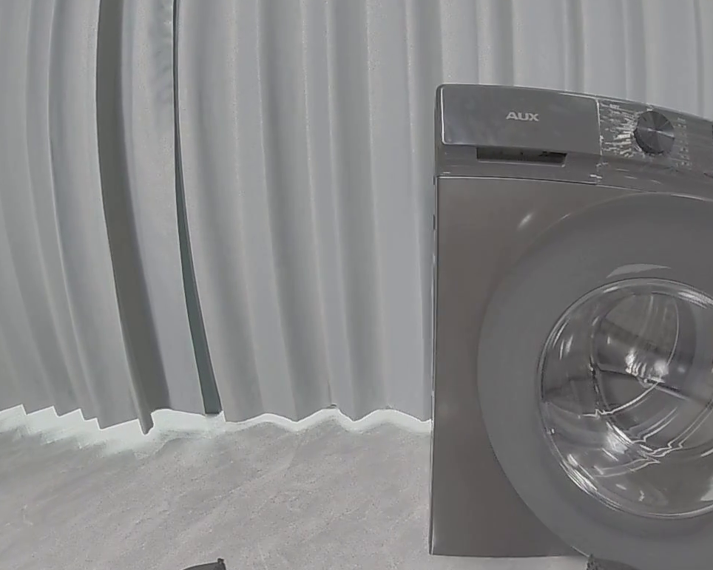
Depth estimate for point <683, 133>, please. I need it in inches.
Somewhere near 16.7 inches.
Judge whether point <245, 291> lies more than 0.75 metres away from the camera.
Yep.
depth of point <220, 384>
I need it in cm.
The camera is 120.1 centimetres from point <220, 384>.
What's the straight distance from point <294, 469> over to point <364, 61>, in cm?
roughly 114.2 centimetres
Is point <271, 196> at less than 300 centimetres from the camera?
Yep.
